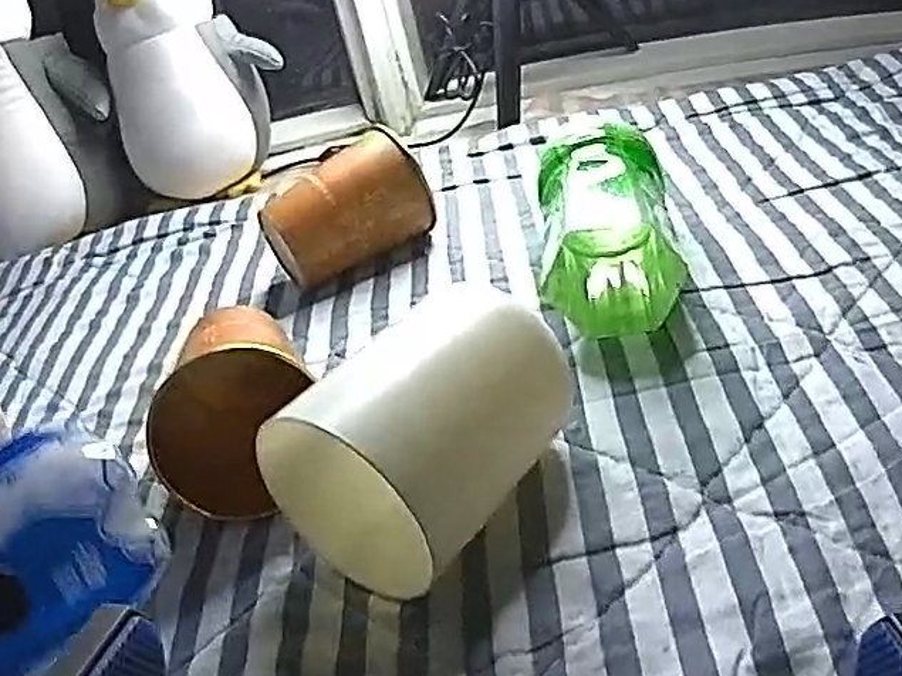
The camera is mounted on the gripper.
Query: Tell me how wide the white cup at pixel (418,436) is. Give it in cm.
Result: 7.0 centimetres
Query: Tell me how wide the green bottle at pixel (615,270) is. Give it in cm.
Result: 5.4 centimetres
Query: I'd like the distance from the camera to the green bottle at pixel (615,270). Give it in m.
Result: 0.377 metres
